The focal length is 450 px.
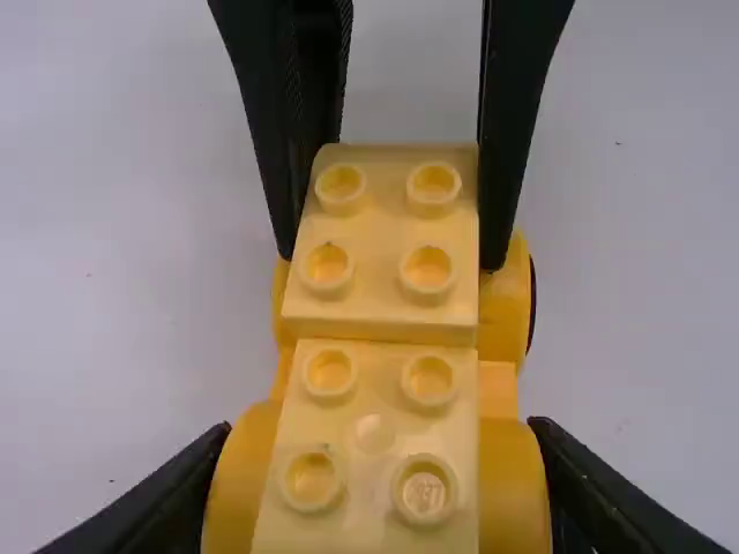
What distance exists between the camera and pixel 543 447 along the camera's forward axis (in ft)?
0.256

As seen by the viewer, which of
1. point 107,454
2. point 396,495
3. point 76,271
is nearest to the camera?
point 396,495

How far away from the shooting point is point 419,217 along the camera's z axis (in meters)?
0.080

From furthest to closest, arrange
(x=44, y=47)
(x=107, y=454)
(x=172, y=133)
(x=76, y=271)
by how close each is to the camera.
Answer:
1. (x=44, y=47)
2. (x=172, y=133)
3. (x=76, y=271)
4. (x=107, y=454)

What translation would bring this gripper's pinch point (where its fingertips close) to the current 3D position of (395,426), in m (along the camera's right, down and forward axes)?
(0.002, -0.013, -0.028)

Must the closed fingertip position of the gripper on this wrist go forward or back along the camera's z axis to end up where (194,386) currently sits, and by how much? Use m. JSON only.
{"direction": "forward", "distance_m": 0.023}

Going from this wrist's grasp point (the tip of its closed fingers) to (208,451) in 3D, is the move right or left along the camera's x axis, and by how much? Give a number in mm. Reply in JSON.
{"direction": "left", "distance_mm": 29}

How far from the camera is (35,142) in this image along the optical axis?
7.03 inches

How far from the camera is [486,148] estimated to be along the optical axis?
75mm

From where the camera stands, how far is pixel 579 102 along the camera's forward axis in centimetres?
17.2

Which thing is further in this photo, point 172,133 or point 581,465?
point 172,133

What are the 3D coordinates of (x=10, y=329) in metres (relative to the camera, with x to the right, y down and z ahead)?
(-0.108, 0.014, 0.131)

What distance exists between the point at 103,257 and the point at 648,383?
162 mm

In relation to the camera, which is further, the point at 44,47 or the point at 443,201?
the point at 44,47

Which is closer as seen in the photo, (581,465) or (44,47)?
(581,465)

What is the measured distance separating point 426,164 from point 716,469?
0.093m

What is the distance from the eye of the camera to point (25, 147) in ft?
0.582

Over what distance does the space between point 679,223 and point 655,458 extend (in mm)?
75

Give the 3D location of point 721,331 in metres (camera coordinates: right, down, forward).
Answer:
(0.090, 0.013, 0.117)

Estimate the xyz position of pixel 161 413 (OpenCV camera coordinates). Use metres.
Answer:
(-0.056, 0.034, 0.114)

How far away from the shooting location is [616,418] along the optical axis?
10.7 centimetres

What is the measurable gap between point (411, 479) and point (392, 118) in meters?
0.143

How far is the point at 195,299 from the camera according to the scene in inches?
5.22

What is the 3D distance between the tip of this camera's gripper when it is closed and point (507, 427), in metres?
0.028

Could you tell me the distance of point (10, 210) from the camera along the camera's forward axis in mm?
158
